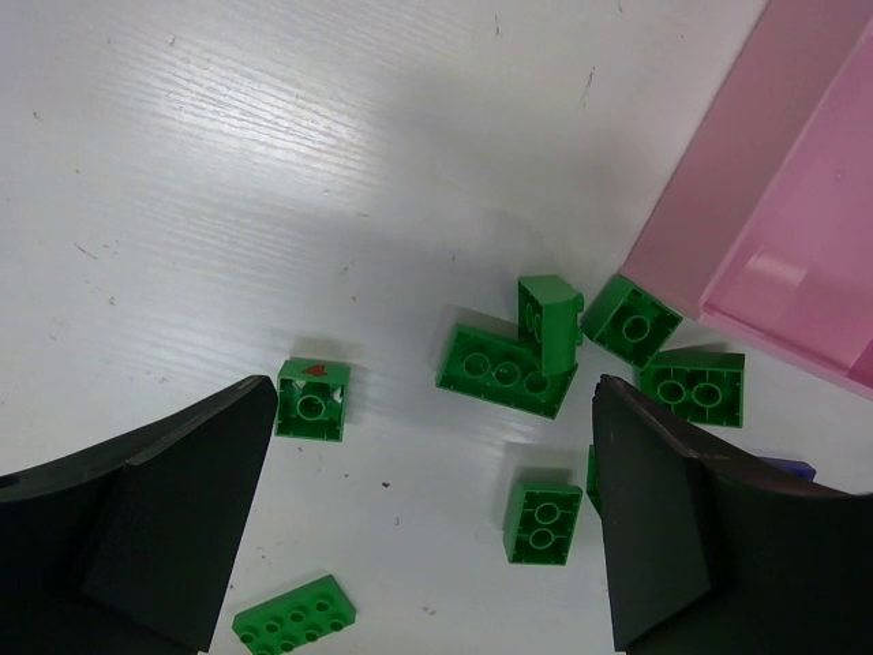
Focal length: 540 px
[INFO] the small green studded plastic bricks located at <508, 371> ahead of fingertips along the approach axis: 7 centimeters
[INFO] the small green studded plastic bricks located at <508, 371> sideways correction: 4 centimeters right
